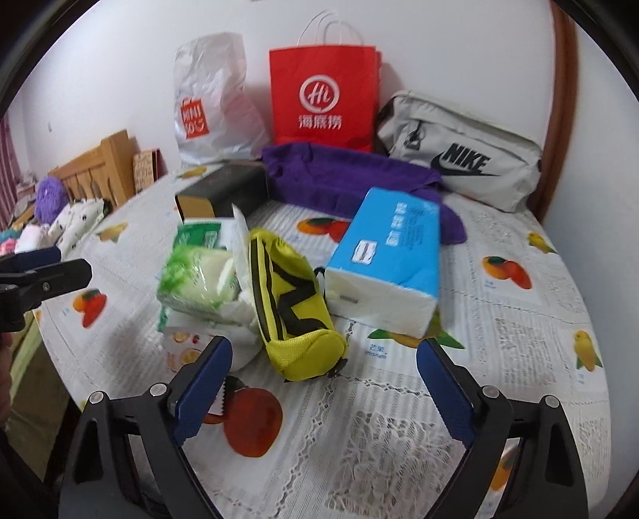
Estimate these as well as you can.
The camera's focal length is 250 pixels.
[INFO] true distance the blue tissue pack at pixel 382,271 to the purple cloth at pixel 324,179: 0.302 m
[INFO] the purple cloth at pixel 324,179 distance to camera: 0.426 m
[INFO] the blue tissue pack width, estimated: 0.084 m
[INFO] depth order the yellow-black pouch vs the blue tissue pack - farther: The blue tissue pack
